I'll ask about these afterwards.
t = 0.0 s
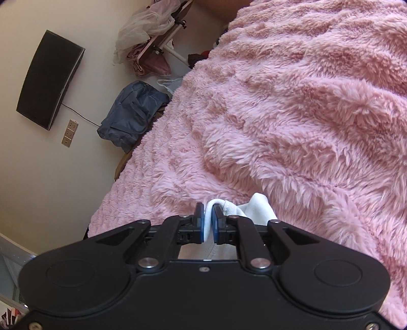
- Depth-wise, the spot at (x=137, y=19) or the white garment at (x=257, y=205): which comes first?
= white garment at (x=257, y=205)
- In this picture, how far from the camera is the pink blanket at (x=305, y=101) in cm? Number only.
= 15.8
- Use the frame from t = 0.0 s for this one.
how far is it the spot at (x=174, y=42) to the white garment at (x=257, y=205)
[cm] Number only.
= 132.5
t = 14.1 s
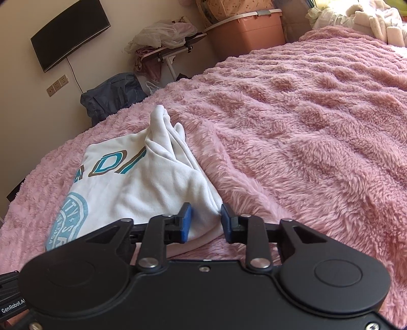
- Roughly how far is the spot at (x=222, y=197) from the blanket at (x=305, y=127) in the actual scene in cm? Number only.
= 16.2
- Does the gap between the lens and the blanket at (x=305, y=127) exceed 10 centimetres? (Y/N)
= Y
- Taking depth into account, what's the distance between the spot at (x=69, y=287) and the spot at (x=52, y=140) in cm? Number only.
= 205.8
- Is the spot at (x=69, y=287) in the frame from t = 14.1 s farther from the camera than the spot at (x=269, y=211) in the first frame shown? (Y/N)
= N
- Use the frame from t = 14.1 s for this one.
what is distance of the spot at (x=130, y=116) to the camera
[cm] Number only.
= 59.4
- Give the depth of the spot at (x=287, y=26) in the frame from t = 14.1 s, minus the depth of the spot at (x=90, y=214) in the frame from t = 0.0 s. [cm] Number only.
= -70.2
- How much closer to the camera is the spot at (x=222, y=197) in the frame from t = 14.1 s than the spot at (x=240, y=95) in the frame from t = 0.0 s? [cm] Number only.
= 8.4
